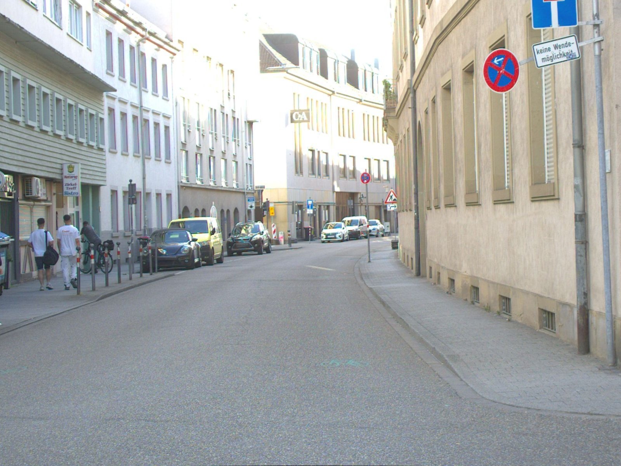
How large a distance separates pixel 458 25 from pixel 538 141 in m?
7.22

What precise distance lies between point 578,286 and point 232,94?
61.0m

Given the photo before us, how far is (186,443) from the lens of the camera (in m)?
8.82

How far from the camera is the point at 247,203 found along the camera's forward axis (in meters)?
78.6

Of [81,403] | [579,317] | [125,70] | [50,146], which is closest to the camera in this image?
[81,403]

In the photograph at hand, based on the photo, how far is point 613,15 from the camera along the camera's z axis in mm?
12491

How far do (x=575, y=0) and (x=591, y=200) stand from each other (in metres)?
2.19

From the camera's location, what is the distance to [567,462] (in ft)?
26.3

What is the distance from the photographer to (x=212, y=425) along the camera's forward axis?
9.61 m

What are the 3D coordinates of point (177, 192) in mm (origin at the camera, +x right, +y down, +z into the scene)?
(-6067, -1826, 60451)

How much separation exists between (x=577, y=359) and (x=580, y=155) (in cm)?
232

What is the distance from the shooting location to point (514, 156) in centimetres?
1914

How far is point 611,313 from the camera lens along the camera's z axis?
13102 millimetres

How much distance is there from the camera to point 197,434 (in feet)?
30.2

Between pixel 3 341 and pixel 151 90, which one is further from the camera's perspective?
pixel 151 90

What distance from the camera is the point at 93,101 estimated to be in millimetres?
43611

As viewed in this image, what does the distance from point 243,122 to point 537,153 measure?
203 ft

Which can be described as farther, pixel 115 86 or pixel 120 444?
pixel 115 86

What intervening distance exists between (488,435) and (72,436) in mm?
2827

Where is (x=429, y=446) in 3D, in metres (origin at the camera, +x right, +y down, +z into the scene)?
(0.76, 1.35, 8.48)

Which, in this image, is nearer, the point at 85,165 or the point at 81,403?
the point at 81,403

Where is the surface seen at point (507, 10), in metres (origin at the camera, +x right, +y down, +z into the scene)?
(2.75, -3.09, 18.66)

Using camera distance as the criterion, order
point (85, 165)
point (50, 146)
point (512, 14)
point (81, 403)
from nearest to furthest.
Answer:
point (81, 403) < point (512, 14) < point (50, 146) < point (85, 165)
